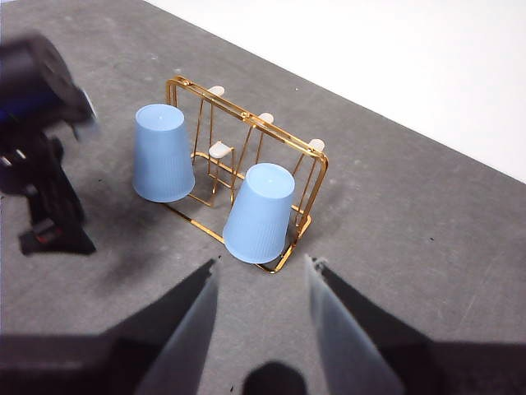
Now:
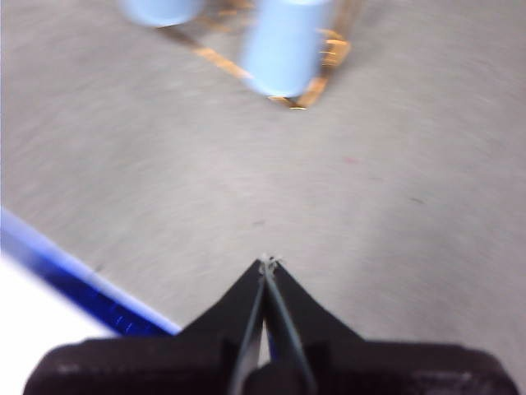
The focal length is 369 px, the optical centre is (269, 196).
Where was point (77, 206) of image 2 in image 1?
hidden
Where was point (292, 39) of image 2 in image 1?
[266, 221]
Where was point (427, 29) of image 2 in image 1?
[378, 208]
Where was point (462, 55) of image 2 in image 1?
[409, 230]
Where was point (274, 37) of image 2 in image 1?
[251, 219]
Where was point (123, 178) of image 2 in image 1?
hidden
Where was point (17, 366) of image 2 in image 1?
out of view
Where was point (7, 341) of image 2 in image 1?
out of view
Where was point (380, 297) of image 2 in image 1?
out of view
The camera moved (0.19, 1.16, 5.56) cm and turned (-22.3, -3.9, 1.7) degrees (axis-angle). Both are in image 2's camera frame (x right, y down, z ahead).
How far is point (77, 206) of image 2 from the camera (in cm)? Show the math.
In image 1: hidden, so can't triangulate
Estimated depth ≈ 37.7 cm
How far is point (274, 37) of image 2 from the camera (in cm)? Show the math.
In image 1: (251, 219)
Lens distortion: small
Without the rotation = (251, 219) rotated by (22.3, 3.9, -1.7) degrees = (275, 71)
Parallax in y = 71 − 37 = 34 px
Pixels from centre = 71 − 196 = -125 px
Depth = (focal length × move down − pixels from centre × move ahead) / parallax = (369 × 1.16 − (-125) × 5.56) / 34 = (428.04 − (-695)) / 34 = 1123.04 / 34 = 33.0 cm
